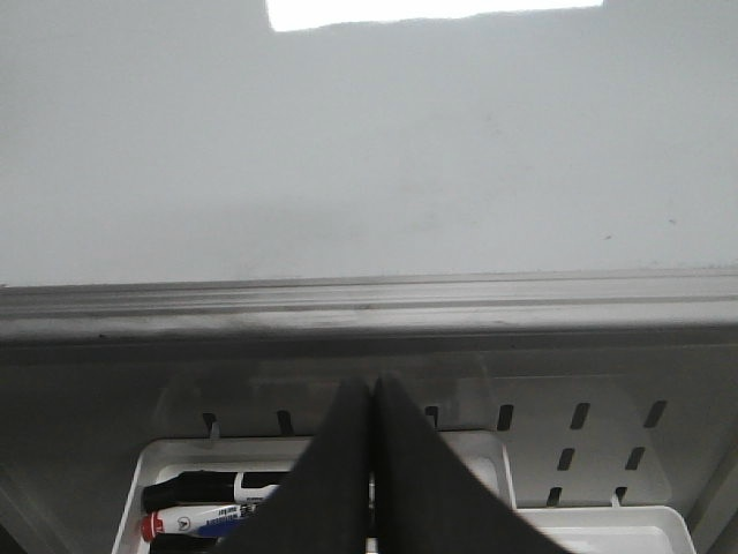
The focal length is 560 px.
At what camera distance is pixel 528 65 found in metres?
0.197

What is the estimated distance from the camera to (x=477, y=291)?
19.0 centimetres

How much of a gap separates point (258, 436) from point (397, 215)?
0.187 metres

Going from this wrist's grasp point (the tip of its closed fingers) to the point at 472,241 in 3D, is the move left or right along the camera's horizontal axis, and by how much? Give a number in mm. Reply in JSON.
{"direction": "right", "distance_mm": 33}

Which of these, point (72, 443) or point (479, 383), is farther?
point (72, 443)

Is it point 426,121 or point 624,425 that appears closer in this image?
point 426,121

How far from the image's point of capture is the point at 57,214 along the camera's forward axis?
0.200m

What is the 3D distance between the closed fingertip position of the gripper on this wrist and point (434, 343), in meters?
0.081

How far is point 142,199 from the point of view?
0.655 ft

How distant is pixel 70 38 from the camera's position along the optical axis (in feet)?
0.669

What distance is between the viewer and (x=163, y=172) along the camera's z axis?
20.0 cm

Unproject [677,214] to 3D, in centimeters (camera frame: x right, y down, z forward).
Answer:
(10.2, -1.7, 19.1)

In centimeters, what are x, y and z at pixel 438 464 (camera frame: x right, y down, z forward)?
(0.9, 2.8, 8.0)

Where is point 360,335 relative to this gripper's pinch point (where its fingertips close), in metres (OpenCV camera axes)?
(-0.005, -0.008, 0.075)

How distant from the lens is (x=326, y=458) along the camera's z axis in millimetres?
81

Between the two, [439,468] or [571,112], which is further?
[571,112]

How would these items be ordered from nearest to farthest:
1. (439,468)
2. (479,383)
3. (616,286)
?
(439,468)
(616,286)
(479,383)

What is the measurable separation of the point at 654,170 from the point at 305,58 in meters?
0.126

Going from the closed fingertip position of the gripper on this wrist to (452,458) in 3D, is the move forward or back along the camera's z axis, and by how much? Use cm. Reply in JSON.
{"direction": "back", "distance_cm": 3.6}

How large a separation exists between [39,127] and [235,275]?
8.8 centimetres

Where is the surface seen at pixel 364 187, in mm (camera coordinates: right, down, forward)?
(-3, -27, 197)

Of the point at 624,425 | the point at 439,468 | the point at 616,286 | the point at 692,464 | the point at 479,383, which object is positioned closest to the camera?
the point at 439,468

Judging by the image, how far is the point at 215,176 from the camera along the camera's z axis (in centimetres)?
19.9

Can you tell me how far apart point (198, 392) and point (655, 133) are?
23.7 cm

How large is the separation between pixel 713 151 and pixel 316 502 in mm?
185

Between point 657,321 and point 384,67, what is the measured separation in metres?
0.126

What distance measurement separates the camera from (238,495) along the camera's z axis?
0.972 feet
